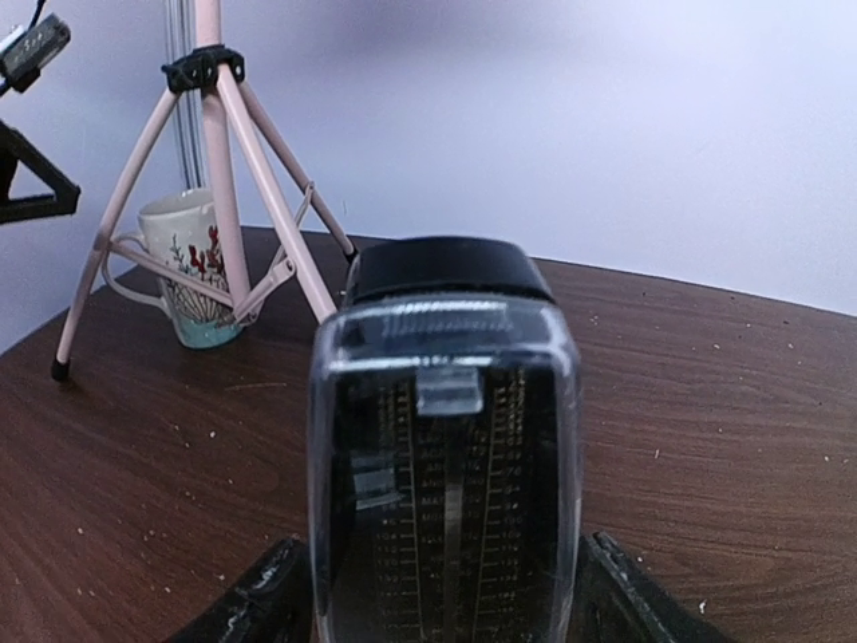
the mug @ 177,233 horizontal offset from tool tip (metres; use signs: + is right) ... -0.218
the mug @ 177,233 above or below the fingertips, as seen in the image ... above
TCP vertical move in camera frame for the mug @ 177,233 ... up
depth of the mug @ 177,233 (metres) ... 0.338
